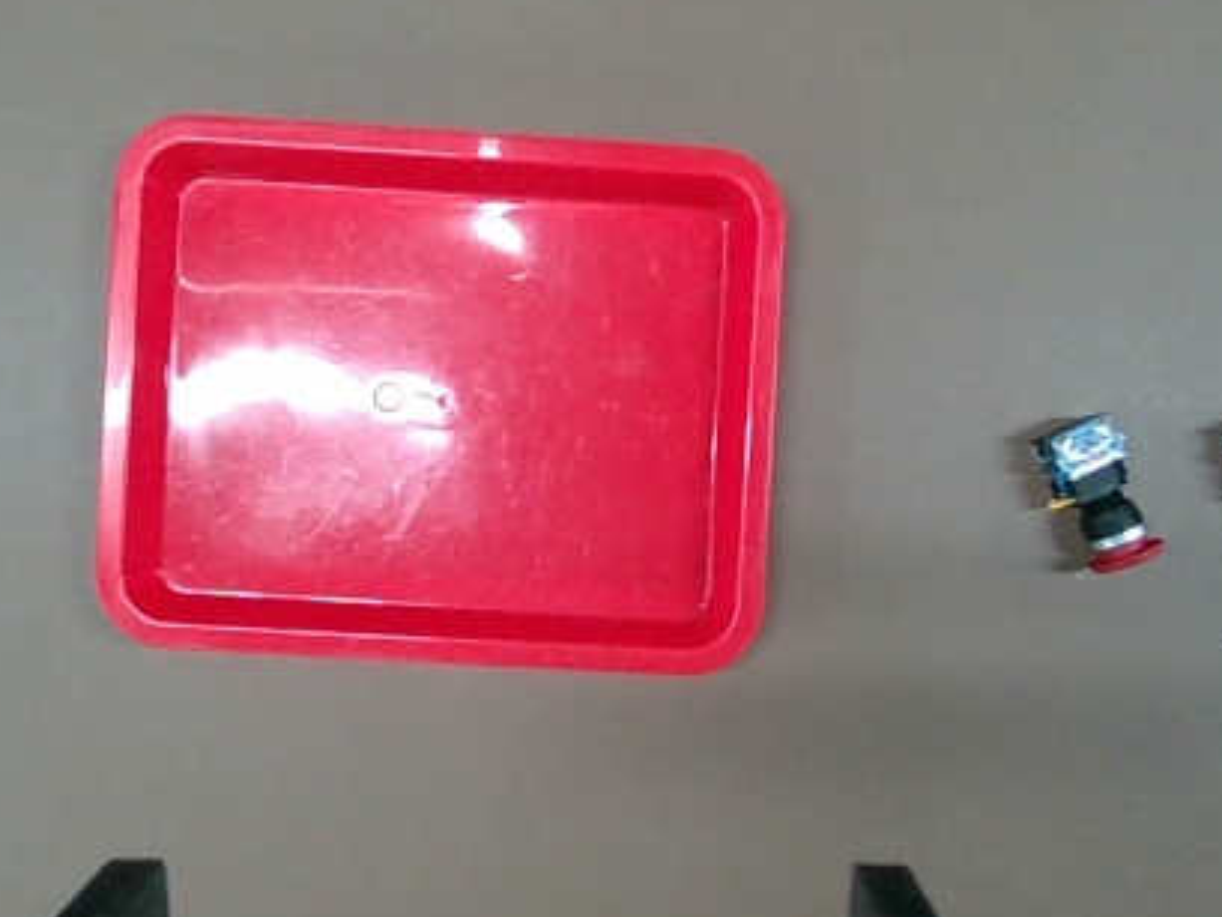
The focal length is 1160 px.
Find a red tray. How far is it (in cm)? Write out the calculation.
Location: (437, 410)
Edges: (108, 376), (773, 415)
Span in the image = √((773 - 108)² + (415 - 376)²) = 666 px
Real span ≈ 33.0 cm
Distance = focal length · real span / span in the image = 1160 · 33.0 / 666 = 57.5 cm
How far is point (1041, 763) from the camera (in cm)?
61.8
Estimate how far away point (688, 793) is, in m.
0.611
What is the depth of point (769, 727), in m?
0.613
